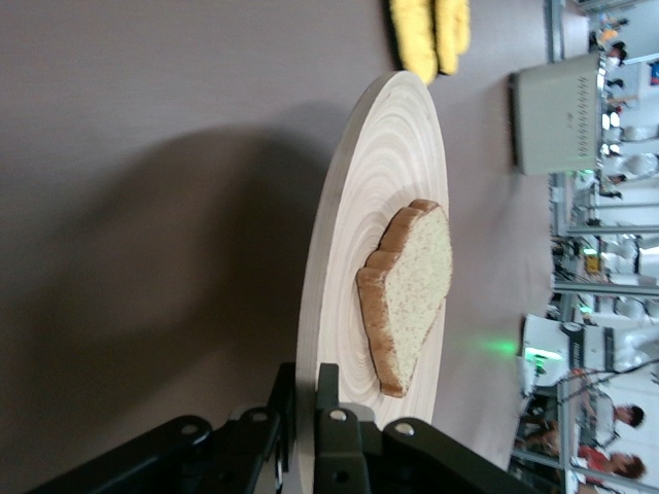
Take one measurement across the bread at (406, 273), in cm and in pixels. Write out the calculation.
Physical span ≈ 12.8 cm
Endpoints: (372, 357), (435, 202)
Span in pixels = √((435 - 372)² + (357 - 202)²) = 167 px
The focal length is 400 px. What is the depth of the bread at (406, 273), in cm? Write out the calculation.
Depth = focal length × physical span / span in pixels = 400 × 12.8 / 167 = 30.7 cm
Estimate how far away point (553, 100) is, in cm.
86.8
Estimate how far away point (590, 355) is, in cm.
101.1
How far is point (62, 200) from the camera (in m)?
0.165
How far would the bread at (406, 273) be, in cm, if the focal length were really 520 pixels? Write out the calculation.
Depth = focal length × physical span / span in pixels = 520 × 12.8 / 167 = 39.9 cm
